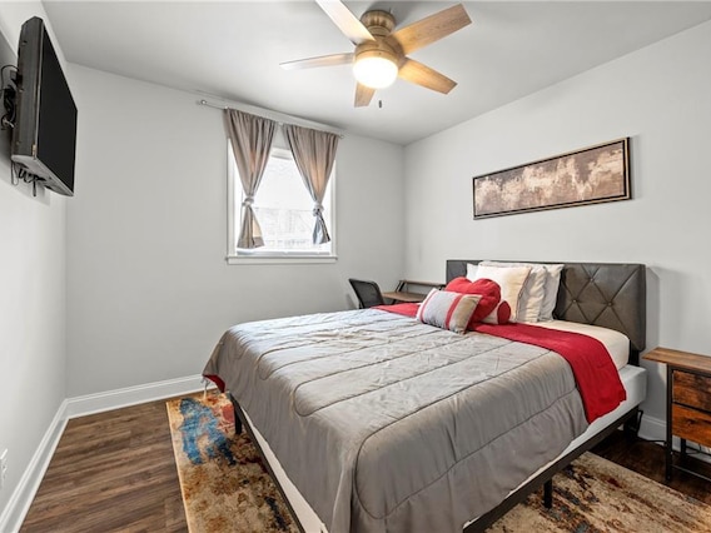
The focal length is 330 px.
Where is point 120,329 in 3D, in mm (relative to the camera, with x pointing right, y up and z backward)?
(-2004, -544, -2950)

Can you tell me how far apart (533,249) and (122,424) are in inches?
146

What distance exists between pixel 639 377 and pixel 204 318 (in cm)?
357

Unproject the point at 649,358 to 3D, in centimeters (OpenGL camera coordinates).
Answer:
(181, -57, -198)

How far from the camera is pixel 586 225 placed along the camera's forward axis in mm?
2669

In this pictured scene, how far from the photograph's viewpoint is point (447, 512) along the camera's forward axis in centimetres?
106

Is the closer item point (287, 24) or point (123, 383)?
point (287, 24)

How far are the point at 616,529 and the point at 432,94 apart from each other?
10.8 feet

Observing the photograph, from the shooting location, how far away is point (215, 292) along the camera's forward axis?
336 centimetres

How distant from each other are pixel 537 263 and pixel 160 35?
11.4 feet

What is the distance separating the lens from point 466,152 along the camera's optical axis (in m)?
3.72

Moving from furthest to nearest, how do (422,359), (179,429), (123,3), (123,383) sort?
1. (123,383)
2. (179,429)
3. (123,3)
4. (422,359)

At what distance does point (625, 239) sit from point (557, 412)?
1.66 meters

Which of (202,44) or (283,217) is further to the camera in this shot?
(283,217)

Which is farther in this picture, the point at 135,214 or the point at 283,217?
the point at 283,217

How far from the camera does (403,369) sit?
1537 millimetres

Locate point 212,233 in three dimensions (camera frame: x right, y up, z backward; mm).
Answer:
(-1398, 323, -3337)

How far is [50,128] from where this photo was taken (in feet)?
5.48

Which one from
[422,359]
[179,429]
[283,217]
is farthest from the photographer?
[283,217]

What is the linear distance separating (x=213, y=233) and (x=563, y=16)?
326cm

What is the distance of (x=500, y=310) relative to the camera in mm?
2415

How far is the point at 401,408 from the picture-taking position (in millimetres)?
1170

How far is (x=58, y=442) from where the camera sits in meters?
2.36
